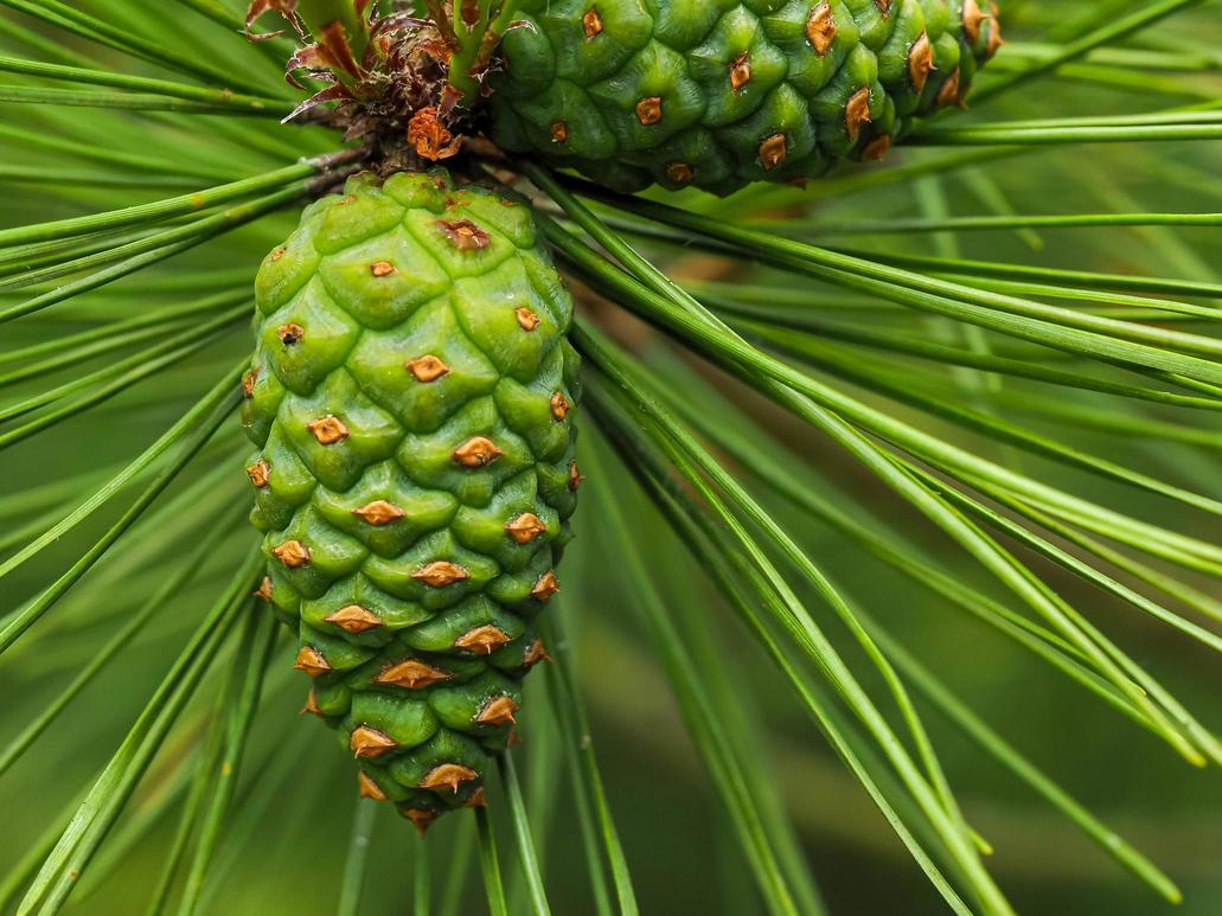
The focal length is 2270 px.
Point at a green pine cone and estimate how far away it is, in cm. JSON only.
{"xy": [414, 467], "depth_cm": 18.3}
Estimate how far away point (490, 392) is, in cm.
18.5
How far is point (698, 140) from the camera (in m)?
0.19
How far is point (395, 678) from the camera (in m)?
0.19
